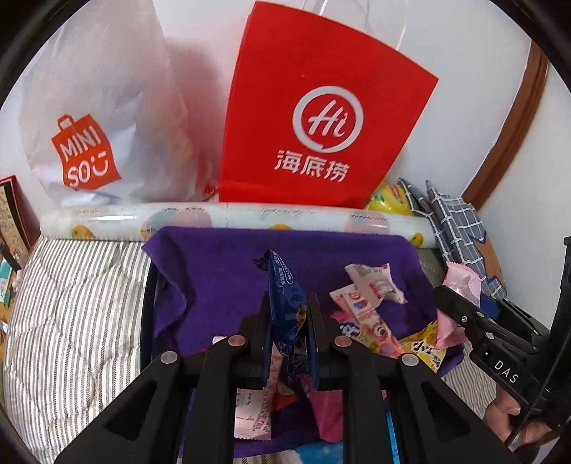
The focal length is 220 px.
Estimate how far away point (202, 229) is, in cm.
21.6
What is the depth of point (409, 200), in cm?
41.3
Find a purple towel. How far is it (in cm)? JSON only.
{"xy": [213, 286], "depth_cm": 21.0}
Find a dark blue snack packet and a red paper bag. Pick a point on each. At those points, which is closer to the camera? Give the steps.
Dark blue snack packet: pixel (288, 298), depth ≈ 10.6 cm
Red paper bag: pixel (326, 105), depth ≈ 20.6 cm
Depths: 10.6 < 20.6
Closer to the camera: dark blue snack packet
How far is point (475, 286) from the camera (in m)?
0.133
